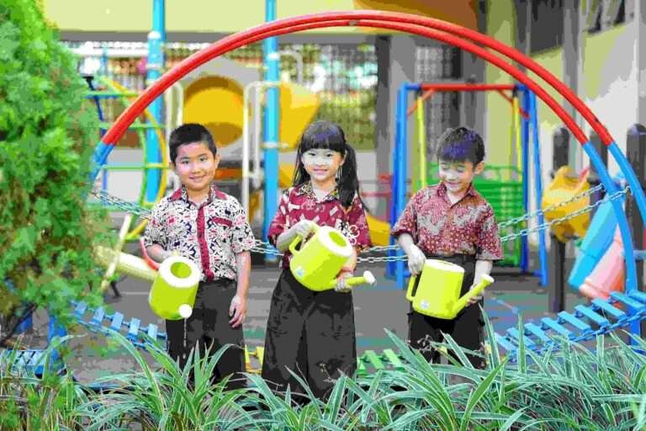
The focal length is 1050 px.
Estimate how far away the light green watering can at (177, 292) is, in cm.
332.0
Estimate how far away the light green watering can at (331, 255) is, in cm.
328.5
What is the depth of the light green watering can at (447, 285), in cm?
348.8
